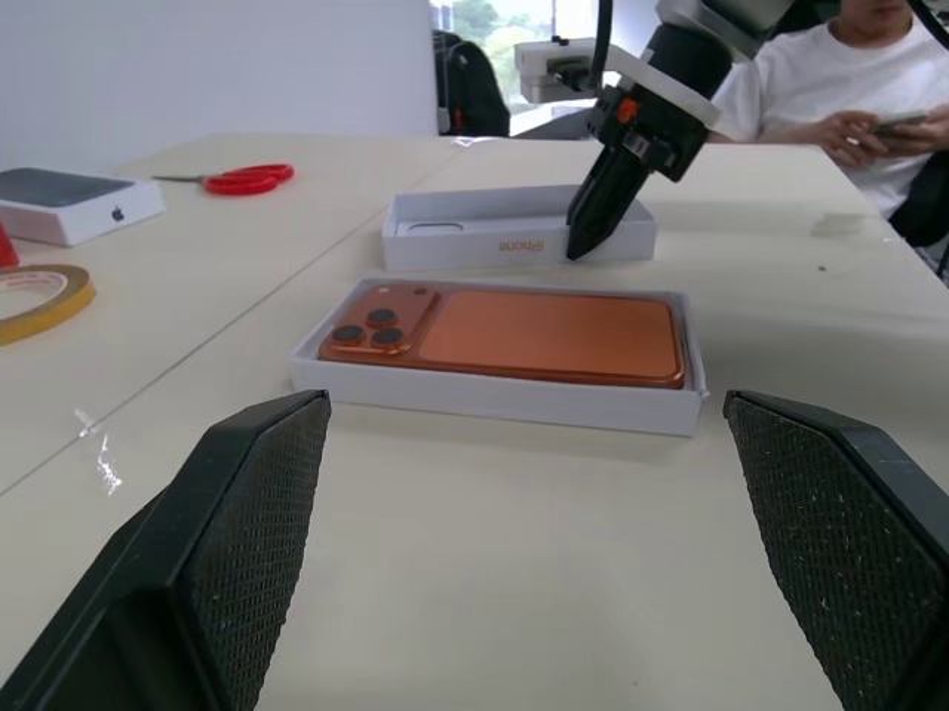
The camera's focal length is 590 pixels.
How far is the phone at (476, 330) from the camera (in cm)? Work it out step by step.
Physical span: about 15.6 cm
Opposite edges: (337, 322), (681, 344)
Span in pixels = sqrt((681 - 337)^2 + (344 - 322)^2) = 345 px
Depth = focal length * physical span / span in pixels = 590 * 15.6 / 345 = 26.7 cm
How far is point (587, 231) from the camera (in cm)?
36.7
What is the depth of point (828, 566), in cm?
7.4
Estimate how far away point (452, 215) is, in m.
0.463
